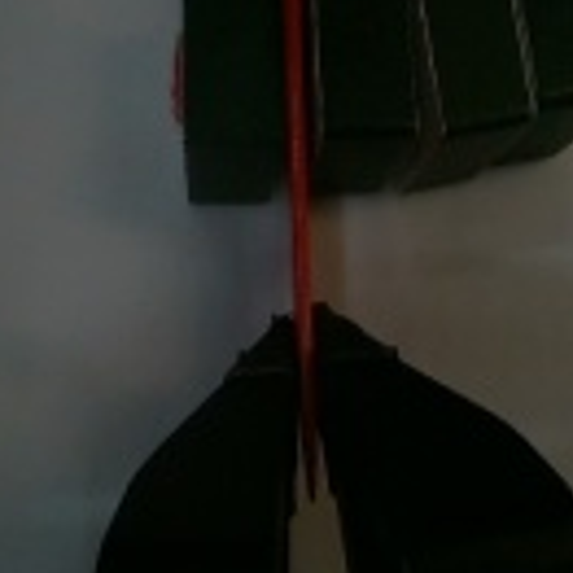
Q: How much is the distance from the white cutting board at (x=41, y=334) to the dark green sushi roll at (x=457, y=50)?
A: 9.7 centimeters
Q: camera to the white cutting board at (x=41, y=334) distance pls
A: 14.7 centimeters
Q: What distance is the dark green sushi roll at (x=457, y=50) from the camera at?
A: 12.9 centimeters
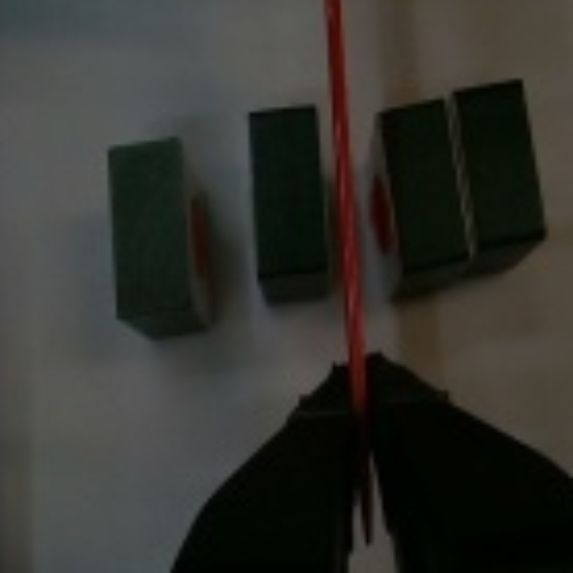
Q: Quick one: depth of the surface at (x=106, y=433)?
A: 19.1 centimeters
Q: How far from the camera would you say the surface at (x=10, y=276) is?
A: 20.2 centimeters
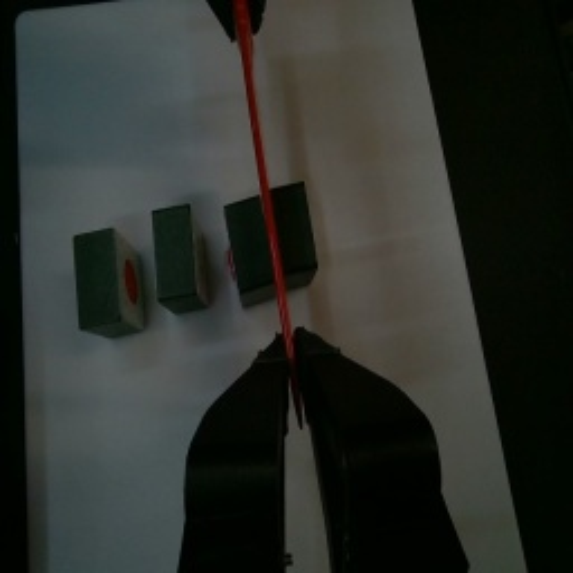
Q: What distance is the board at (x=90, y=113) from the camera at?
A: 21.0 centimeters
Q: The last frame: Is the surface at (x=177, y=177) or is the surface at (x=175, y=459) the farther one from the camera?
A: the surface at (x=177, y=177)
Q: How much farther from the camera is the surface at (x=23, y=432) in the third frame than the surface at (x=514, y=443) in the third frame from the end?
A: 8.9 centimeters
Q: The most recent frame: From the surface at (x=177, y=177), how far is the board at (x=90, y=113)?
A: 6.5 centimeters
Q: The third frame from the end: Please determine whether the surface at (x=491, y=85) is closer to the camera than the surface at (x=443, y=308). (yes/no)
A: yes
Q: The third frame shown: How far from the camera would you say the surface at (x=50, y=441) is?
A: 17.6 centimeters
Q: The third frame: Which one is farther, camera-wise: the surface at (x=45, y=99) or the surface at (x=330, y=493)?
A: the surface at (x=45, y=99)
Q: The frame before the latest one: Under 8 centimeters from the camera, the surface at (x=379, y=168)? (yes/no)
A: no
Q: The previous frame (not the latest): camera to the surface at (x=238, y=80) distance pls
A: 20.6 centimeters
